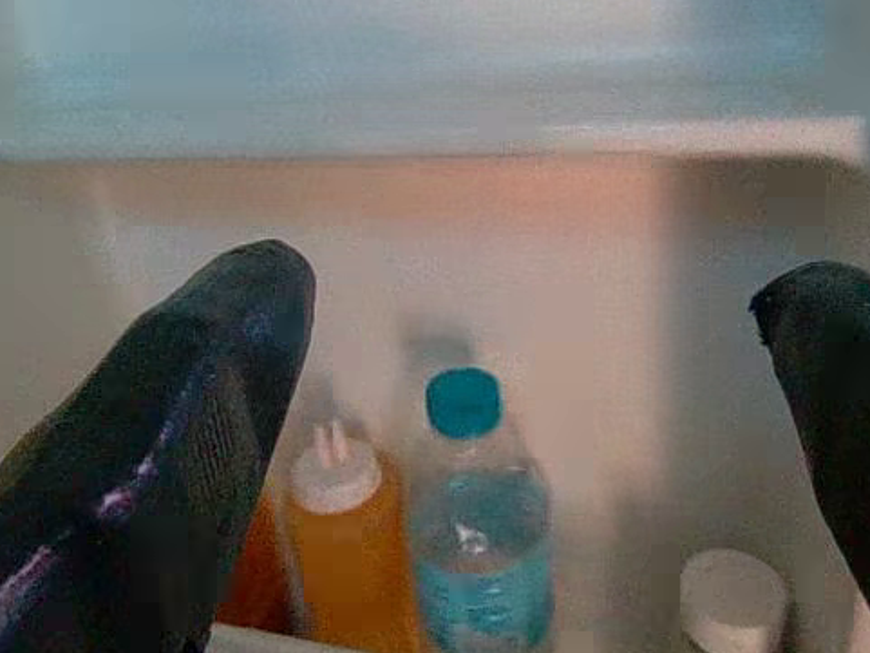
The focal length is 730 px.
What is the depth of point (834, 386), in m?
0.081
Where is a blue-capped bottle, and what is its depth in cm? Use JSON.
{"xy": [480, 503], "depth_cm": 28.0}
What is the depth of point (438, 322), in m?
0.290
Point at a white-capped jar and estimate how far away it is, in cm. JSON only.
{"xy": [733, 597], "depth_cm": 25.1}
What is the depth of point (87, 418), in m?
0.061
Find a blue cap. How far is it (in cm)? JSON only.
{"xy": [463, 398], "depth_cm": 25.9}
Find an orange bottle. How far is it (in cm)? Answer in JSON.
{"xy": [346, 530], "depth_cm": 29.2}
